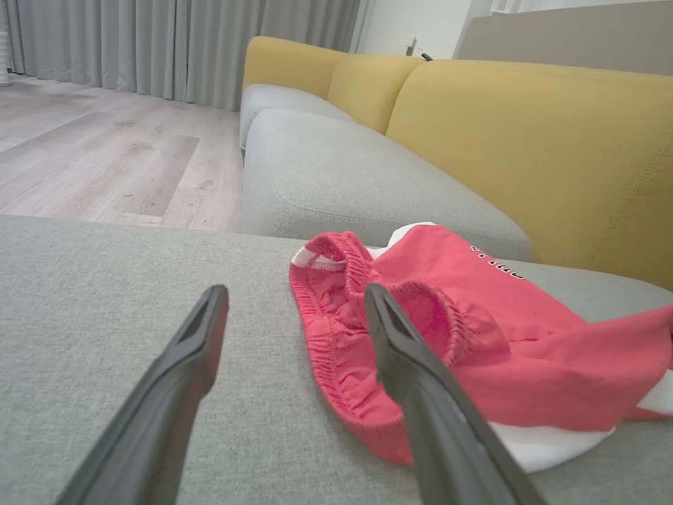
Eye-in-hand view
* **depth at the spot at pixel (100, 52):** 2.75 meters
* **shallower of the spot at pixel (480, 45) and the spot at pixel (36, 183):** the spot at pixel (36, 183)
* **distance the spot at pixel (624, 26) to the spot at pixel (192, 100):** 3.12 meters
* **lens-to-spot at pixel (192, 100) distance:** 3.13 meters
